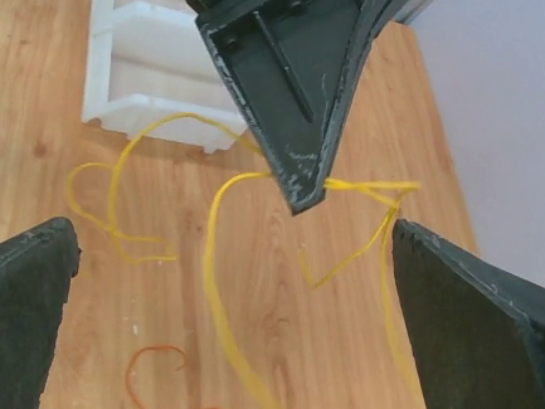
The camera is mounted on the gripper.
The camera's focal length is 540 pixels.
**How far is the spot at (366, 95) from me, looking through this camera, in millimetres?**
around 799 millimetres

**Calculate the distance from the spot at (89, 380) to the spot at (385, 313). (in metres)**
around 0.343 metres

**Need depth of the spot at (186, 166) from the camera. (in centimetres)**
around 59.9 centimetres

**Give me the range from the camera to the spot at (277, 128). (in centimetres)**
around 21.5 centimetres

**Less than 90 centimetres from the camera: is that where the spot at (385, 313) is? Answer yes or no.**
yes

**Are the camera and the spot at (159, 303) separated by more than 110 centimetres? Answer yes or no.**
no

